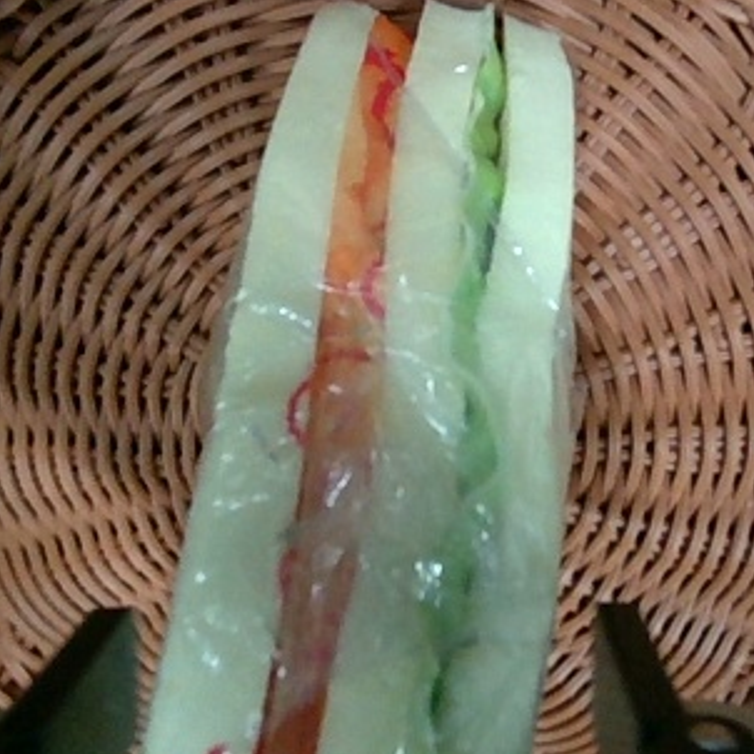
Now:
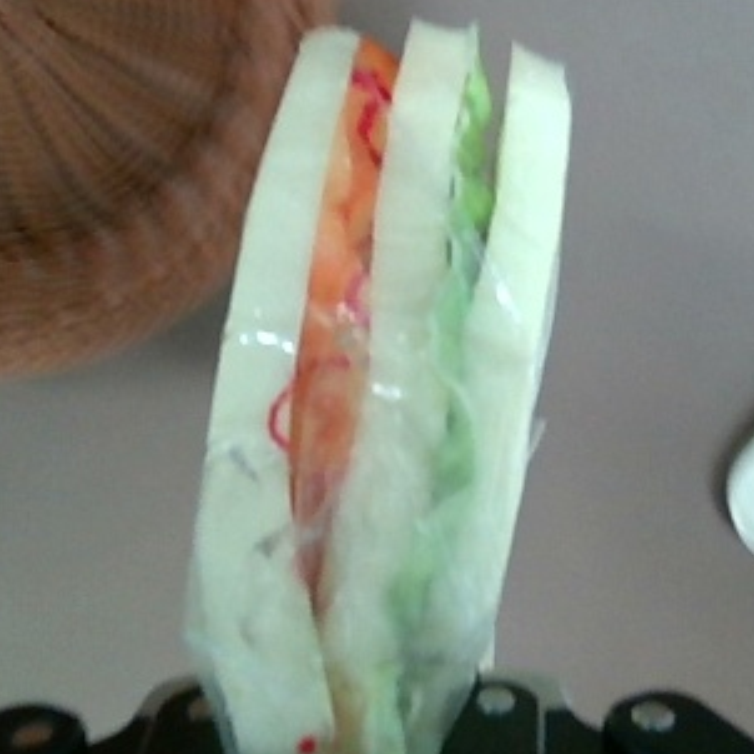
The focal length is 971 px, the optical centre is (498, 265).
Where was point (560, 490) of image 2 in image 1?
out of view
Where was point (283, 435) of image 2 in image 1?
moved
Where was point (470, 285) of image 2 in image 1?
moved
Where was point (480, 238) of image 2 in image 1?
moved
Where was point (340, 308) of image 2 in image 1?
moved
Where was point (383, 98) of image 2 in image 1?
moved
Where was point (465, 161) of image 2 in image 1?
moved
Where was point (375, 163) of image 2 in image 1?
moved
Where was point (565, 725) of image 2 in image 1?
on the gripper
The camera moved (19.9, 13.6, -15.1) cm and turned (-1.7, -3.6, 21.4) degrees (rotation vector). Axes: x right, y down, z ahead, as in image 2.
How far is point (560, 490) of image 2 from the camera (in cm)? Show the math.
Match in image 1: out of view, so can't triangulate
Depth by eye ~ 42.9 cm
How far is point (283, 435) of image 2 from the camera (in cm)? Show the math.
Match in image 1: it moved, so can't triangulate
Depth by eye ~ 10.6 cm
